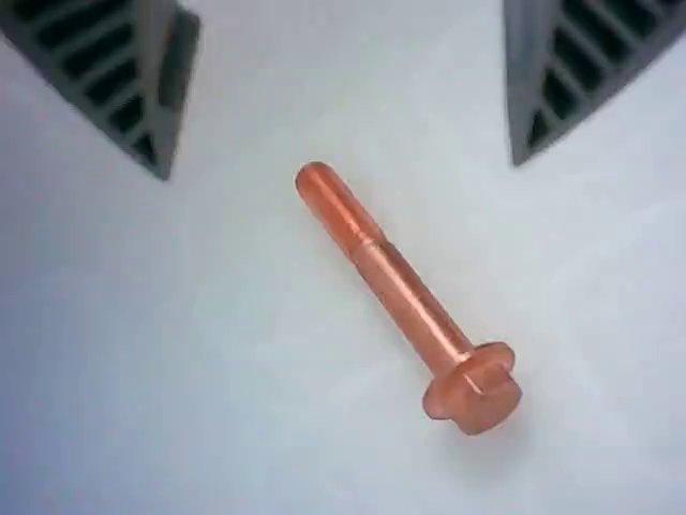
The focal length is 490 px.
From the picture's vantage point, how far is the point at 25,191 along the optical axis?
19.7cm

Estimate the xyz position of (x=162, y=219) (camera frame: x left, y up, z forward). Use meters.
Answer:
(0.072, 0.014, 0.208)

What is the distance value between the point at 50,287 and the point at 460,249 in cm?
18.4

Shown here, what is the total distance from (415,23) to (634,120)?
0.108m

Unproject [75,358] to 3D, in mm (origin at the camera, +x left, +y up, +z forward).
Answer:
(118, -50, 226)

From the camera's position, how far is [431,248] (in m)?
0.227

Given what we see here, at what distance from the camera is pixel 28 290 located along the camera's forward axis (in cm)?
21.2

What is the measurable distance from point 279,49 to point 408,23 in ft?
0.170

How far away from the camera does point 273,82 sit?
7.62 inches

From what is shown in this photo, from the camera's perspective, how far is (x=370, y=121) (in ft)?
0.667

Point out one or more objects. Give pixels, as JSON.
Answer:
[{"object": "bolt", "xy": [402, 291]}]

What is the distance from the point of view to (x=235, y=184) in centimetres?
20.6

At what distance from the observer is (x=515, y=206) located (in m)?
0.224

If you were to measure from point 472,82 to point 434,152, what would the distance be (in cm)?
3.2

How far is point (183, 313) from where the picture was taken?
0.225m
